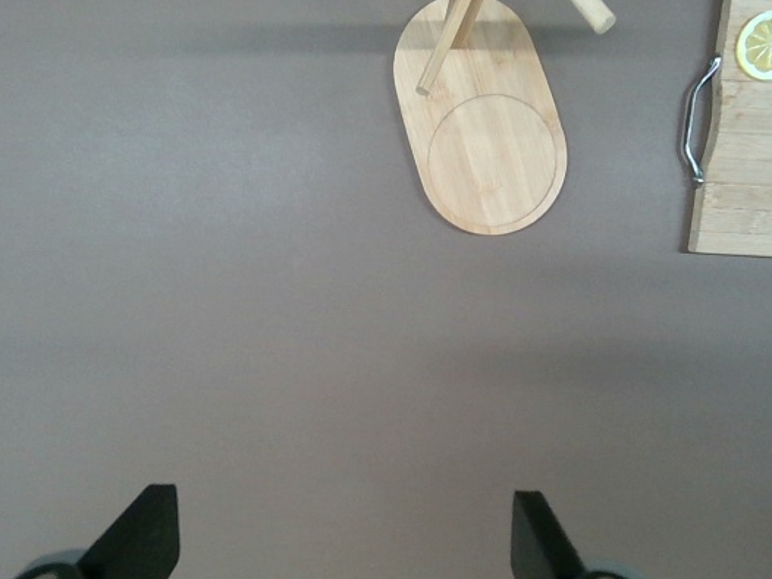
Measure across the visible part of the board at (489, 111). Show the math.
True span ≈ 13.4 cm
Endpoints: (408, 134), (551, 94)
Span in the image = √((551 - 408)² + (134 - 94)²) = 148 px
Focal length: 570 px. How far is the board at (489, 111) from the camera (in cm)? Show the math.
Distance from the camera = focal length × true span / span in the image = 570 × 13.4 / 148 = 51.6 cm
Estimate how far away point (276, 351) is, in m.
0.573
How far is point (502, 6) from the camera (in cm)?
50.2
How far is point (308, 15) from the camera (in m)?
0.519
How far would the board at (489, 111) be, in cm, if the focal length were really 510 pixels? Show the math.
Distance from the camera = focal length × true span / span in the image = 510 × 13.4 / 148 = 46.2 cm
